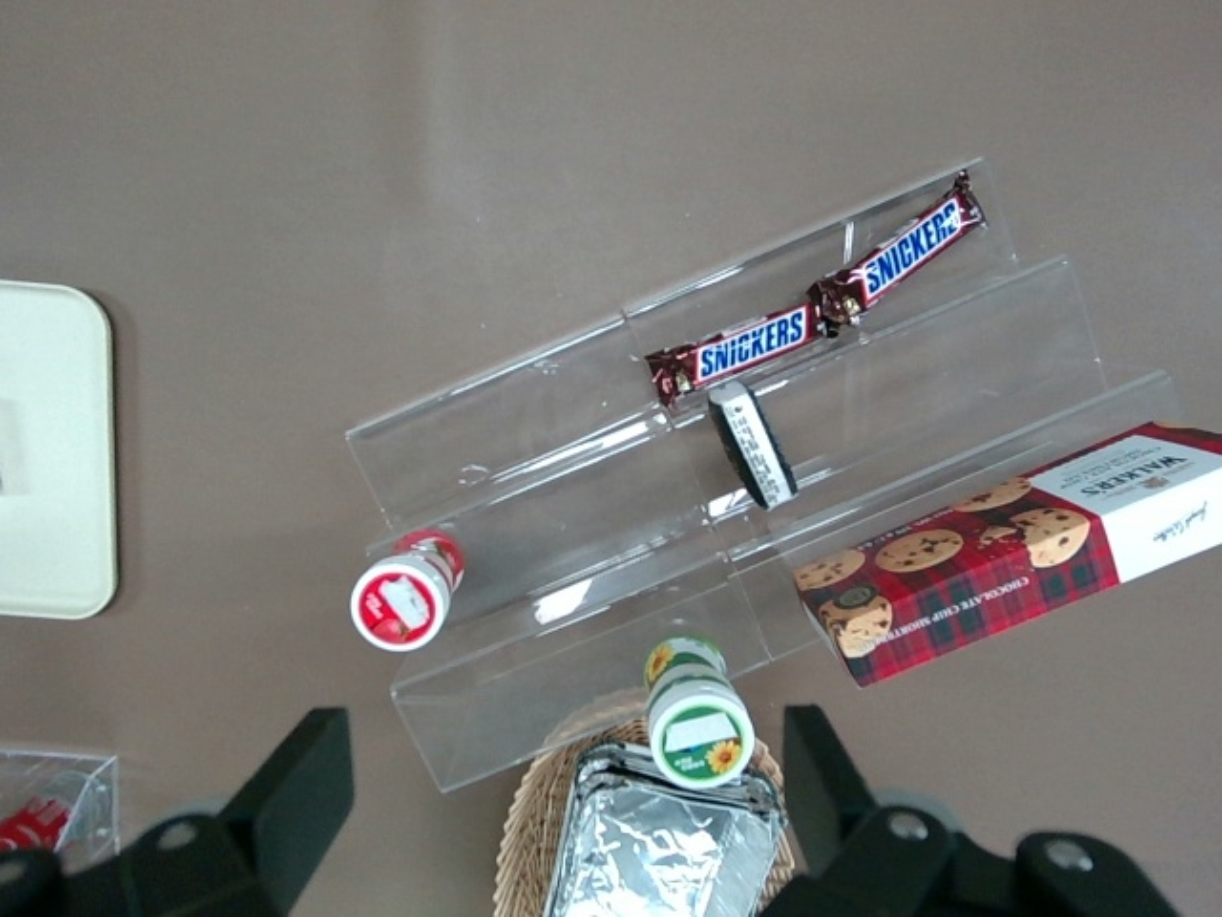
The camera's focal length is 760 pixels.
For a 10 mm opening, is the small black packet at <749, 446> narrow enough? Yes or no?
no
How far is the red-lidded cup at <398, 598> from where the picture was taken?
about 408 mm
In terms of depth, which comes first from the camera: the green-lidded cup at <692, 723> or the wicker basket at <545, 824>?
the green-lidded cup
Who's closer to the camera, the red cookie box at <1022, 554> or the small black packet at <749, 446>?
the red cookie box
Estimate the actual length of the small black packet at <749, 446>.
about 84 mm
